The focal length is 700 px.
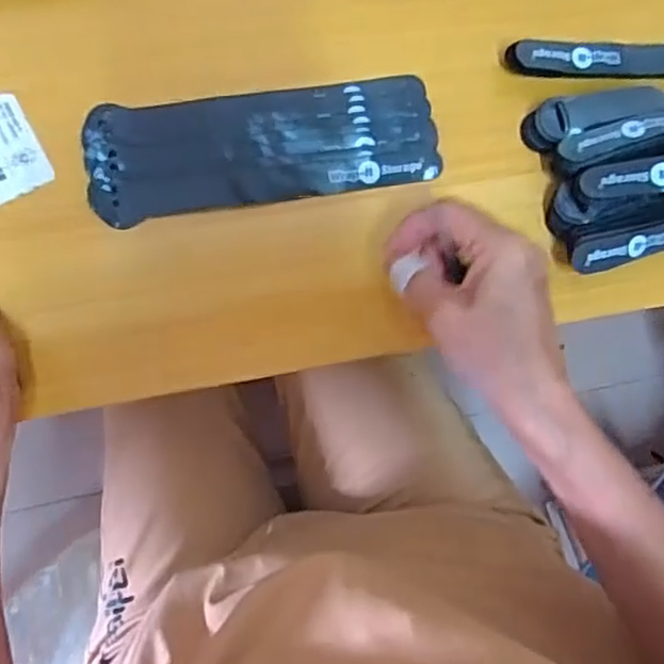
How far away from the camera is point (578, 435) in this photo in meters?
0.317

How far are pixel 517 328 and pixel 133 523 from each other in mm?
299

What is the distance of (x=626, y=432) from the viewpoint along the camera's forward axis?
0.918m

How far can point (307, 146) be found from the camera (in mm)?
417

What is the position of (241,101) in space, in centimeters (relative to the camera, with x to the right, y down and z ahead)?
(-5.4, -13.8, 41.9)

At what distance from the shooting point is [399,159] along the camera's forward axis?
1.364 feet

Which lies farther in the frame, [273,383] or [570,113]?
[273,383]

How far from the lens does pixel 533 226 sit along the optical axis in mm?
424

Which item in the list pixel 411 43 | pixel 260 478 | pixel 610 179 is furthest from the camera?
pixel 260 478

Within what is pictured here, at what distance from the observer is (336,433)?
50.2 cm

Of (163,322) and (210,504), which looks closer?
(163,322)

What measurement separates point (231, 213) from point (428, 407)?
186mm

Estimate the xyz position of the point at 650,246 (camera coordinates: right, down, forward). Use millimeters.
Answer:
(188, -50, 405)

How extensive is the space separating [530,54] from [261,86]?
0.533 ft

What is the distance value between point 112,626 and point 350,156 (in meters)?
0.338

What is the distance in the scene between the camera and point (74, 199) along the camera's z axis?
1.327 feet

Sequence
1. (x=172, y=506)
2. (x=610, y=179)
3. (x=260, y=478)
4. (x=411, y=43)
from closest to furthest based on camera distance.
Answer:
(x=610, y=179) → (x=411, y=43) → (x=172, y=506) → (x=260, y=478)

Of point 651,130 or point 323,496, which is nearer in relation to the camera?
point 651,130

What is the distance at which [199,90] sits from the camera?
415 mm

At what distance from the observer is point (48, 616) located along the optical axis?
0.761 meters

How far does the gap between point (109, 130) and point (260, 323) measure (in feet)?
0.466

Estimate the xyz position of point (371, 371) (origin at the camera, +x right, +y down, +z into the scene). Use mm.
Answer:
(28, 27, 491)

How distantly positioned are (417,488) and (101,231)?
26.2 cm
